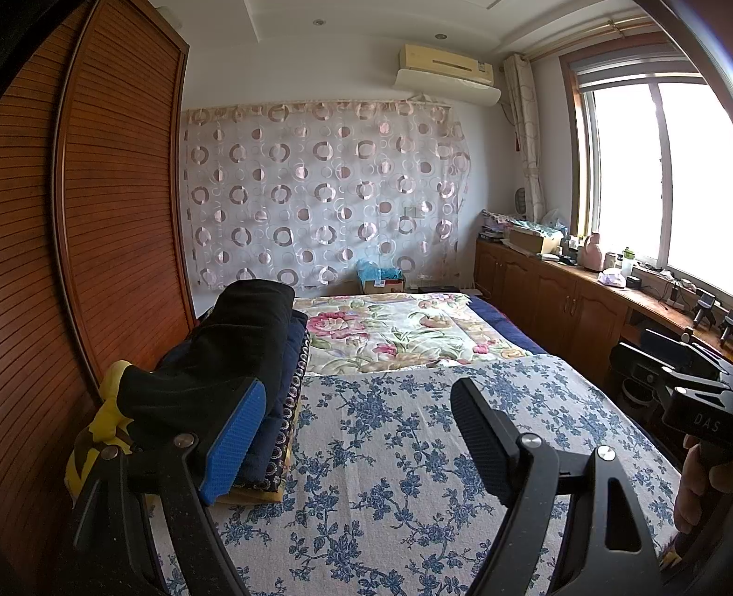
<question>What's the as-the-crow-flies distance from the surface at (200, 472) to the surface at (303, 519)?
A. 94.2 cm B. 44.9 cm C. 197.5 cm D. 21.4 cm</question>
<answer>D. 21.4 cm</answer>
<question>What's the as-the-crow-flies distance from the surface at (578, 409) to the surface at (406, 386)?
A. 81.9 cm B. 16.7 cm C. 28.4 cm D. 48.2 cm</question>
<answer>C. 28.4 cm</answer>
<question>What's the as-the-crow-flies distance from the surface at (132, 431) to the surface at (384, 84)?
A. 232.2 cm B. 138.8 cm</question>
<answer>A. 232.2 cm</answer>
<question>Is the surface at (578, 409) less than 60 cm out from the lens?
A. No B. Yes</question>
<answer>B. Yes</answer>
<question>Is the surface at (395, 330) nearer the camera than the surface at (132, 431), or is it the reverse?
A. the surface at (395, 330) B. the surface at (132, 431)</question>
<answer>B. the surface at (132, 431)</answer>
